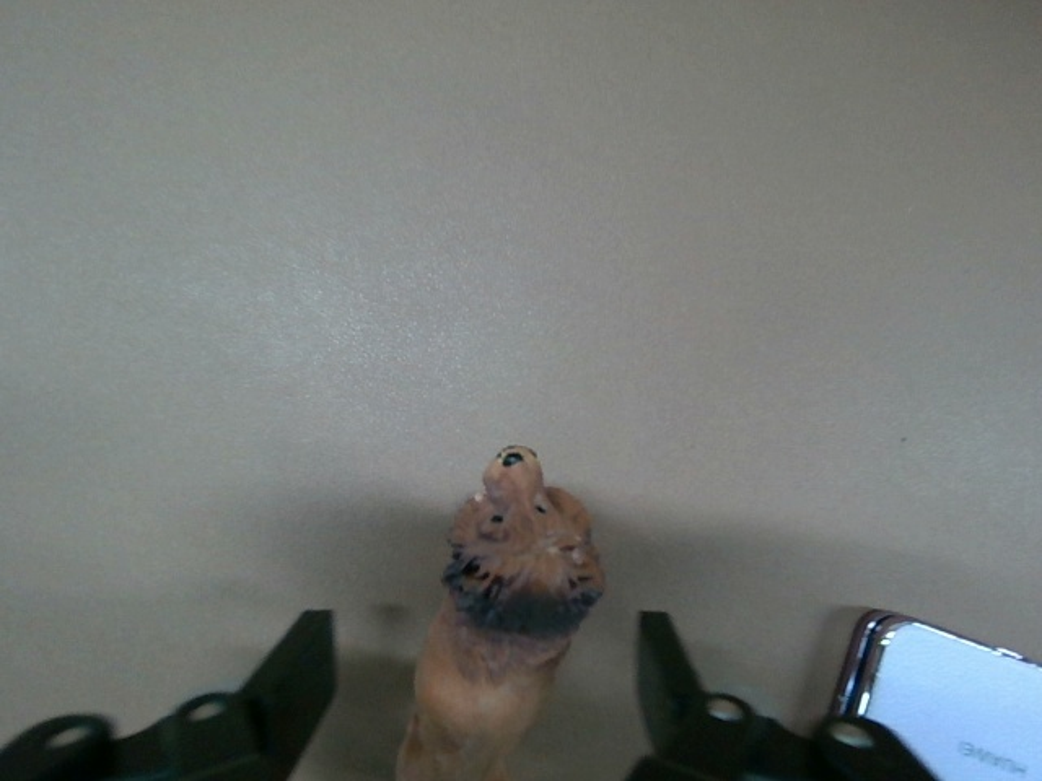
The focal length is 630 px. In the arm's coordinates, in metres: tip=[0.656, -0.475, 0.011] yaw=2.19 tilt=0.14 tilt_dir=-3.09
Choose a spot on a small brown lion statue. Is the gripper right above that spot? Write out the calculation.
Small brown lion statue: at (508, 628)
Where the gripper would land: (486, 635)
Offset right in the image ≈ 0.004 m
Offset up in the image ≈ 0.014 m
Image right, in the arm's axes = (cos(yaw), sin(yaw)) = (cos(2.19), sin(2.19)) = (-0.580, 0.814)
Image up, in the arm's axes = (-sin(yaw), cos(yaw)) = (-0.814, -0.580)
Move = offset right × image right + offset up × image up = 0.004 × (-0.580, 0.814) + 0.014 × (-0.814, -0.580) = (-0.014, -0.005) m
New position = tip + move = (0.656, -0.475) + (-0.014, -0.005) = (0.642, -0.480) m
Length of the move = √((-0.014)² + (-0.005)²) = 0.015 m
Lined up (within 0.02 m)? 0.015 < 0.02, so yes
